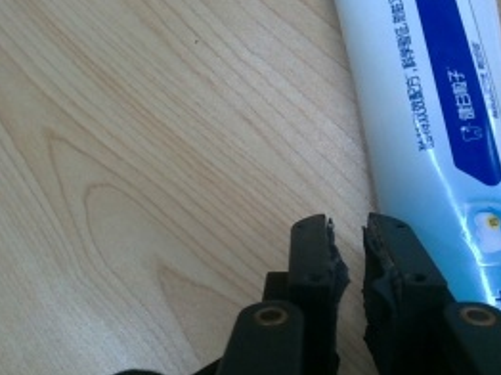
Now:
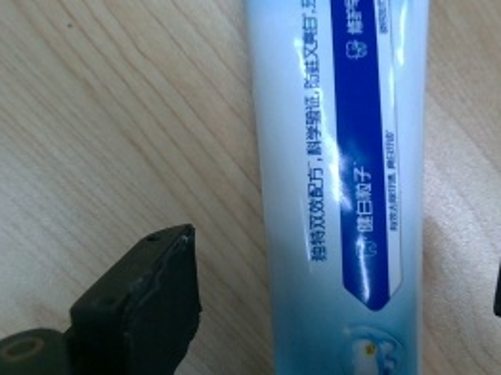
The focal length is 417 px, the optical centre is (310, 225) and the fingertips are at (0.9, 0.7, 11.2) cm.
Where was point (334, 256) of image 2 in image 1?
[442, 143]
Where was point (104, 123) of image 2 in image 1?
[221, 106]
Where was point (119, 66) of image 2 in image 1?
[233, 63]
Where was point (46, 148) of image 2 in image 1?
[175, 132]
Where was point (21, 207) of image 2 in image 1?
[154, 183]
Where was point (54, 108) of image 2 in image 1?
[182, 101]
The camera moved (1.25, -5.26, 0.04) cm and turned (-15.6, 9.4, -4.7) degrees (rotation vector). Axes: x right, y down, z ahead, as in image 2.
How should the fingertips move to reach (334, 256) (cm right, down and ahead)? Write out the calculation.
Match in image 1: (442, 143)
Lens distortion: small
With the camera's turn undone = (442, 143) rotated by (15.6, -9.4, 4.7) degrees = (389, 31)
Disparity in y = 31 - 256 = -225 px
Pixels from centre = 31 - 225 = -194 px
Depth = (focal length * move down - pixels from centre * move ahead) / disparity = (417 * (-5.26) - (-194) * 0.04) / (-225) = (-2193.42 - (-7.76)) / (-225) = -2185.66 / (-225) = 9.7 cm
Right of the camera = (x - centre x) * depth / focal length = (334 - 310) * 9.7 / 417 = 0.6 cm
Down from the camera = (y - centre y) * depth / focal length = (256 - 225) * 9.7 / 417 = 0.7 cm
Offset = (right, down, depth) - fingertips = (0.6, 0.7, 9.7) - (0.9, 0.7, 11.2) = (-0.3, 0.0, -1.5) cm
Would closing now pinch that exact spot? yes
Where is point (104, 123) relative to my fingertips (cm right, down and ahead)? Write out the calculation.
Match in image 1: (221, 106)
Lens distortion: small
With the camera's turn undone = (221, 106) rotated by (15.6, -9.4, 4.7) degrees = (146, -54)
Disparity in y = -54 - 123 = -177 px
Pixels from centre = -54 - 225 = -279 px
Depth = (focal length * move down - pixels from centre * move ahead) / disparity = (417 * (-5.26) - (-279) * 0.04) / (-177) = (-2193.42 - (-11.16)) / (-177) = -2182.26 / (-177) = 12.3 cm
Right of the camera = (x - centre x) * depth / focal length = (104 - 310) * 12.3 / 417 = -6.1 cm
Down from the camera = (y - centre y) * depth / focal length = (123 - 225) * 12.3 / 417 = -3.0 cm
Offset = (right, down, depth) - fingertips = (-6.1, -3.0, 12.3) - (0.9, 0.7, 11.2) = (-7.0, -3.7, 1.1) cm
Would closing now pinch that exact spot? no
